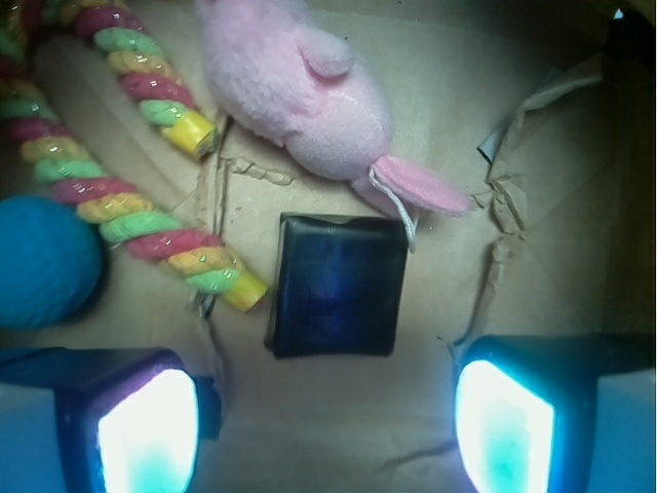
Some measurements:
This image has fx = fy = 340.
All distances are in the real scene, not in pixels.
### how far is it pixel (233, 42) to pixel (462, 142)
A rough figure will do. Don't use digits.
Eighty-eight millimetres.

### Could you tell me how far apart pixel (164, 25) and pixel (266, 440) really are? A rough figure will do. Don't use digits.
One hundred fifty-eight millimetres.

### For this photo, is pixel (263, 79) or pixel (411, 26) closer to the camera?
Pixel (263, 79).

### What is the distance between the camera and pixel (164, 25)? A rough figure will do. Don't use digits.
One hundred fourteen millimetres.

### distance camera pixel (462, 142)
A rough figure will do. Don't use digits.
One hundred twenty-five millimetres.

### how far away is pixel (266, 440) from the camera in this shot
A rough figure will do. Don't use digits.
One hundred twenty-eight millimetres.

